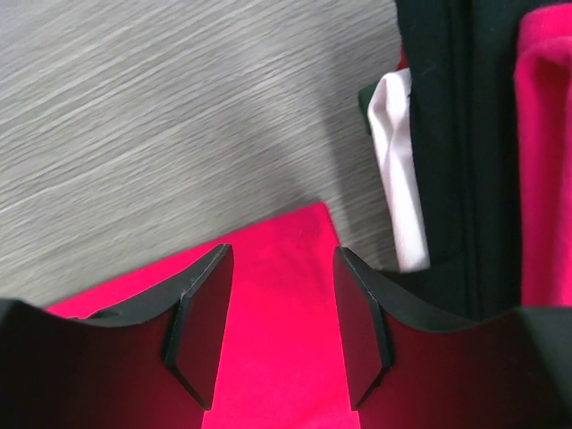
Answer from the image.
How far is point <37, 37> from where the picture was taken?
188 mm
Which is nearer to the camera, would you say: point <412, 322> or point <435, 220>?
Point <412, 322>
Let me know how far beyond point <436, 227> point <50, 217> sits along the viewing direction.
79 mm
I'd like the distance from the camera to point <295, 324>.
194 mm
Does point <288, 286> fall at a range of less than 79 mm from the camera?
Nope
